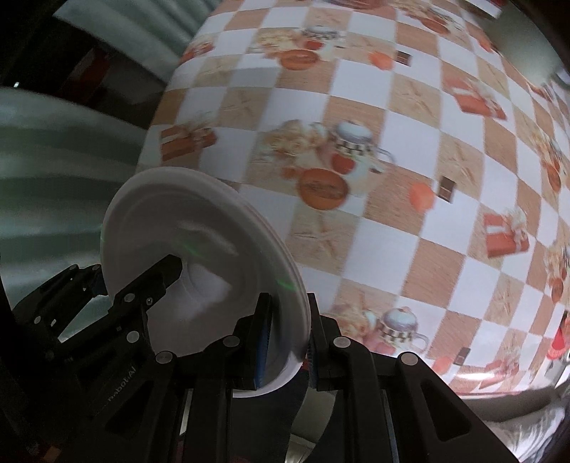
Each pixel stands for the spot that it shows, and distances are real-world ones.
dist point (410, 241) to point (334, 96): 16.1 centimeters
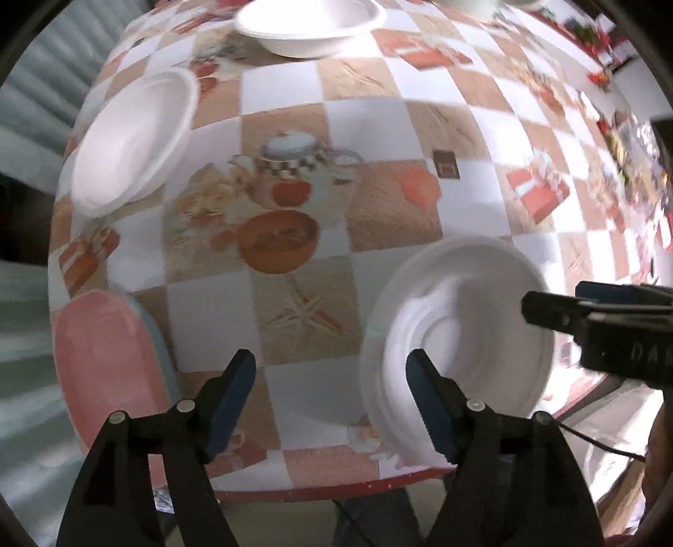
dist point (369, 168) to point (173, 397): 18.8 centimeters
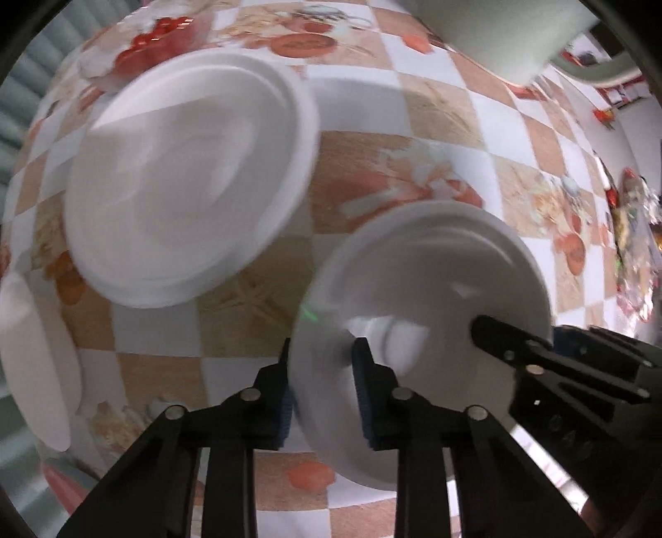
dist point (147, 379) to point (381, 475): 13.5 centimeters
